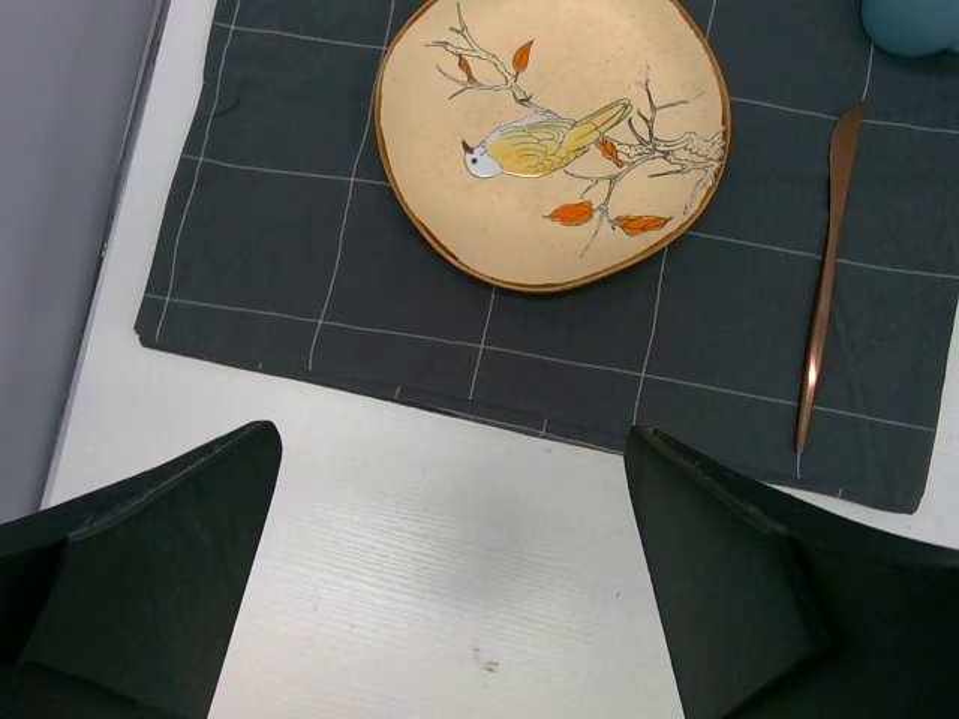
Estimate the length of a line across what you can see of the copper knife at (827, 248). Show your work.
Real size ≈ 20.4 cm
Edge pixels: (795, 447), (850, 109)
Apparent size = √((850 − 795)² + (447 − 109)²) = 342 px
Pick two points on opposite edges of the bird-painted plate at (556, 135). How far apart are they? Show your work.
Real size ≈ 19.7 cm
Edge pixels: (379, 146), (728, 146)
Apparent size = 728 − 379 = 349 px
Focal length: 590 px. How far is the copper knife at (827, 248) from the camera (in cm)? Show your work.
Depth = focal length × real size ÷ apparent size = 590 × 20.4 ÷ 342 = 35.2 cm
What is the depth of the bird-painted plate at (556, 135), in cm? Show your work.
Depth = focal length × real size ÷ apparent size = 590 × 19.7 ÷ 349 = 33.3 cm
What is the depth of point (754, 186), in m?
0.34
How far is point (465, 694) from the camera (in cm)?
34.0
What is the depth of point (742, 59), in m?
0.35
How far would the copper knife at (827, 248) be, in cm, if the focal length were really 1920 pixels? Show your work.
Depth = focal length × real size ÷ apparent size = 1920 × 20.4 ÷ 342 = 114.5 cm
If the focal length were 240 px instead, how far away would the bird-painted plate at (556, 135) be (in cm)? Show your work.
Depth = focal length × real size ÷ apparent size = 240 × 19.7 ÷ 349 = 13.5 cm
